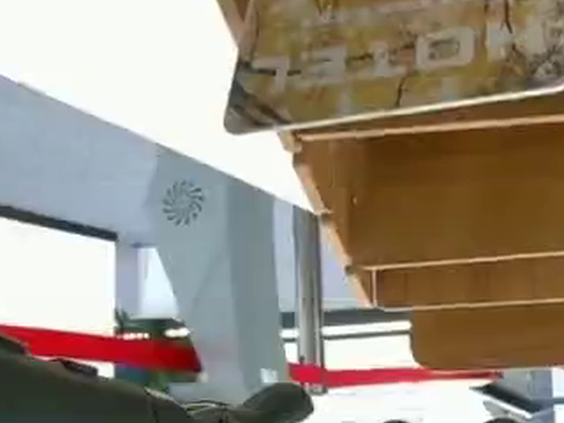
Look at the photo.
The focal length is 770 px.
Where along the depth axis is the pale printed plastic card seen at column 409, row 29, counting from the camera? About 12.6 cm.
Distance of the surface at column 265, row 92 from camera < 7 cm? No.
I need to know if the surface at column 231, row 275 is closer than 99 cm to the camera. No.
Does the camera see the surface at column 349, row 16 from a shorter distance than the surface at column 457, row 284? Yes.
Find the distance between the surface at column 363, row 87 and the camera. About 12.3 cm.
